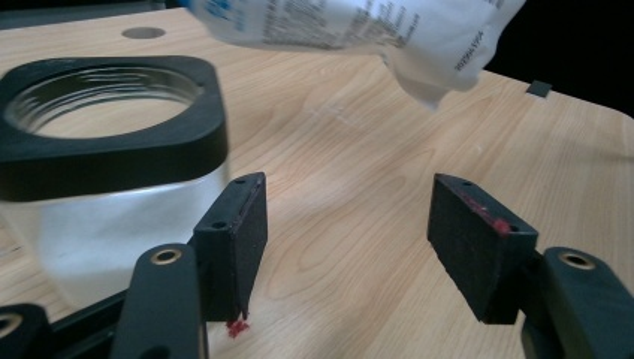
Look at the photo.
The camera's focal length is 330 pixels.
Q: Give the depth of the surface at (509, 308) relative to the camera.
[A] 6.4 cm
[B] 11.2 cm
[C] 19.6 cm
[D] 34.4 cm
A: A
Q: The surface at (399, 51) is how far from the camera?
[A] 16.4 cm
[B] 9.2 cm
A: A
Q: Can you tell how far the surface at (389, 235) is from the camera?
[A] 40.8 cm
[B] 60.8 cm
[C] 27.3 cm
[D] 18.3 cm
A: D
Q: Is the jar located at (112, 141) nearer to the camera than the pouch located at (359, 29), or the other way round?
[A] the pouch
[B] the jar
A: B
